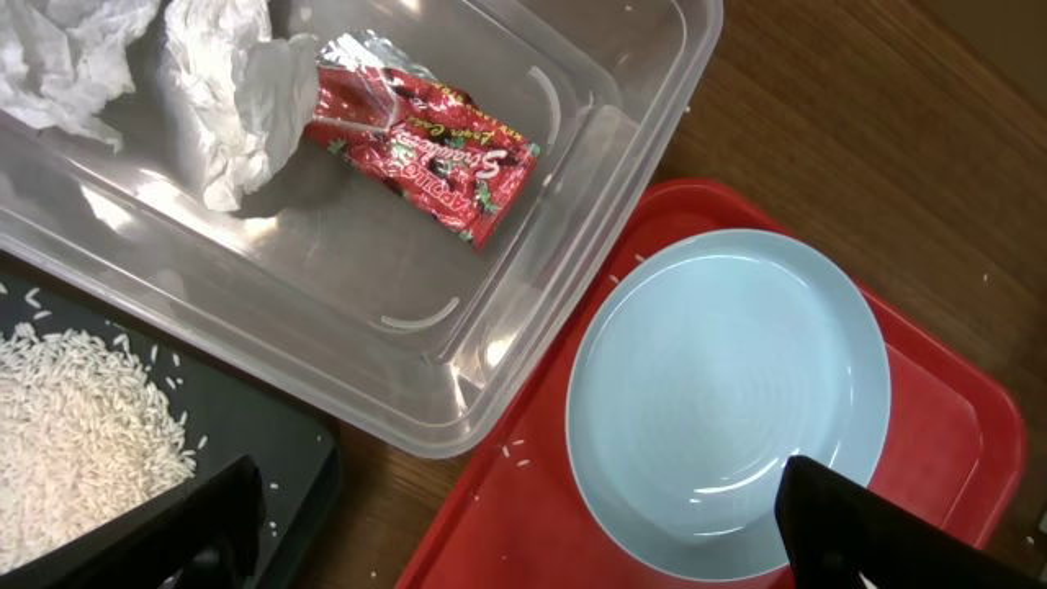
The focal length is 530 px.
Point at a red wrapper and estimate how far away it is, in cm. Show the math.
Location: (404, 125)
Edge pixels: (319, 70), (512, 199)
Apparent span = sqrt((512 - 319)^2 + (199 - 70)^2) = 232 px
True span ≈ 9.8 cm
Distance from the camera = focal length * true span / apparent span = 530 * 9.8 / 232 = 22.4 cm
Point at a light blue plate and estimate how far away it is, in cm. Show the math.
Location: (732, 375)
Edge pixels: (601, 522), (849, 280)
Apparent span = sqrt((849 - 601)^2 + (522 - 280)^2) = 347 px
True span ≈ 18.4 cm
Distance from the camera = focal length * true span / apparent span = 530 * 18.4 / 347 = 28.1 cm
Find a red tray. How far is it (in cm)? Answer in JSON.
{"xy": [514, 537], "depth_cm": 27.7}
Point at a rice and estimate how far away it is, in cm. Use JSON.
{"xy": [92, 439], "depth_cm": 23.9}
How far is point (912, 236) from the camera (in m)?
0.314
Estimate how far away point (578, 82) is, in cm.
26.3
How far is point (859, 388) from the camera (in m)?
0.297
